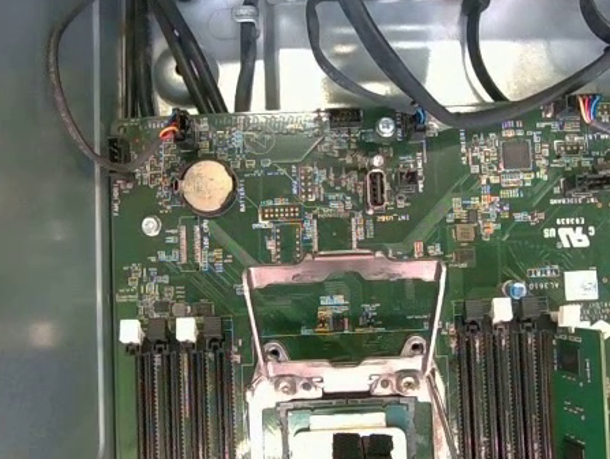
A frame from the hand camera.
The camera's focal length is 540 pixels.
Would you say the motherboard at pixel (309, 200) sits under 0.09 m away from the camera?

No

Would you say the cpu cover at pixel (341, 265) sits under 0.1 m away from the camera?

No

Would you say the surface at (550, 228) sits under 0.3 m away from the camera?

Yes

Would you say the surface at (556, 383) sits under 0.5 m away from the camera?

Yes

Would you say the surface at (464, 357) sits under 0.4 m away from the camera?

Yes

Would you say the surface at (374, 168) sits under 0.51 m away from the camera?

Yes

